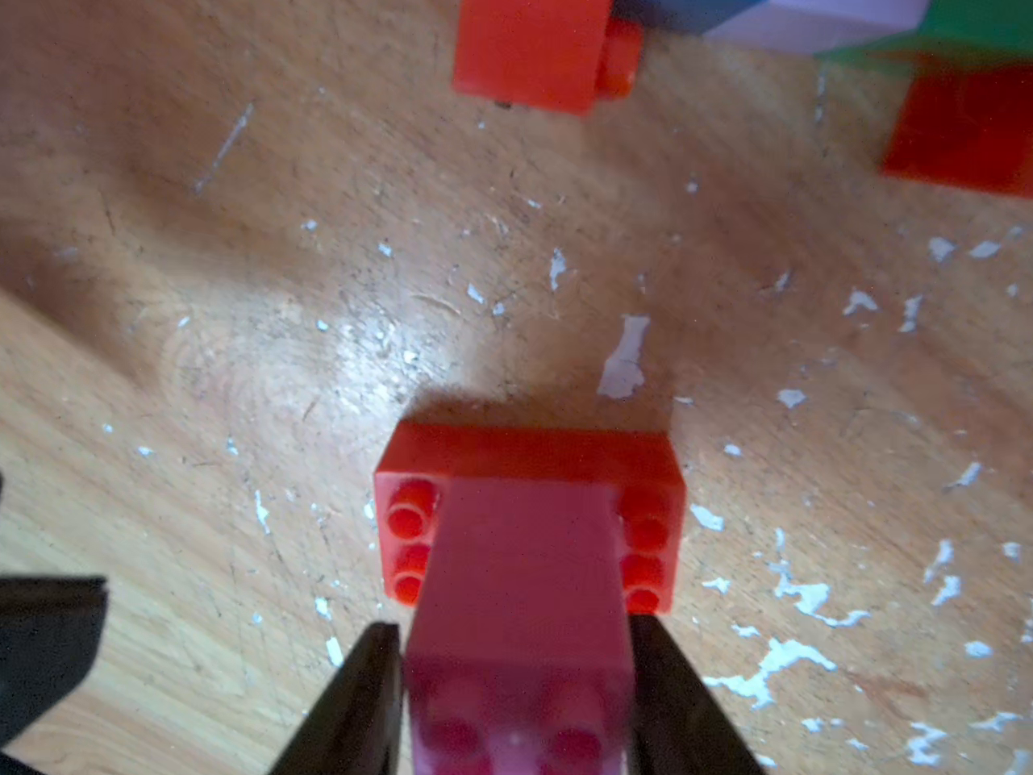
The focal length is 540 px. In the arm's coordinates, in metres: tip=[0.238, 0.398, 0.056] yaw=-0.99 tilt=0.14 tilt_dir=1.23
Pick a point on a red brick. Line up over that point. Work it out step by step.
Red brick: at (530, 452)
Going straight down, the gripper lands at: (515, 648)
Error right in the image ~ -0.001 m
Error up in the image ~ 0.017 m
Image right, in the arm's axes = (cos(yaw), sin(yaw)) = (cos(-0.99), sin(-0.99)) = (0.549, -0.836)
Image up, in the arm's axes = (-sin(yaw), cos(yaw)) = (0.836, 0.549)
Move = error right * image right + error up * image up = -0.001 * (0.549, -0.836) + 0.017 * (0.836, 0.549) = (0.014, 0.010) m
New position = tip + move = (0.238, 0.398) + (0.014, 0.010) = (0.252, 0.408) m
Distance to move = sqrt(0.014**2 + 0.010**2) = 0.017 m
Lined up already (within 0.02 m)? 0.017 < 0.02, so yes
